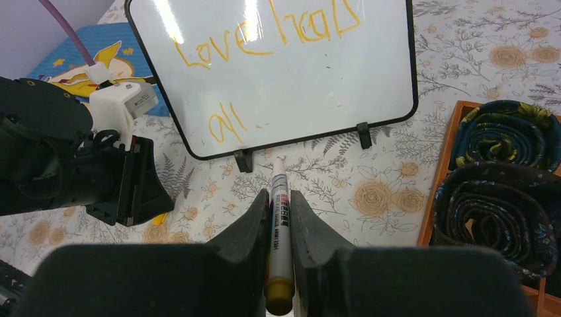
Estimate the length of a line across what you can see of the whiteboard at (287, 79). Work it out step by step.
Actual size ≈ 30.2 cm
Endpoints: (159, 79), (415, 79)
Apparent size = 415 - 159 = 256 px
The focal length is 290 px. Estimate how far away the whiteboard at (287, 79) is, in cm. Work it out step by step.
Depth = focal length · actual size / apparent size = 290 · 30.2 / 256 = 34.2 cm
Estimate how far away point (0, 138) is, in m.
0.187
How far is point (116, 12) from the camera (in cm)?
70.7
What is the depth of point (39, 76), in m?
0.624
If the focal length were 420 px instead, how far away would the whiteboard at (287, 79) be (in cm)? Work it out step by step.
Depth = focal length · actual size / apparent size = 420 · 30.2 / 256 = 49.5 cm
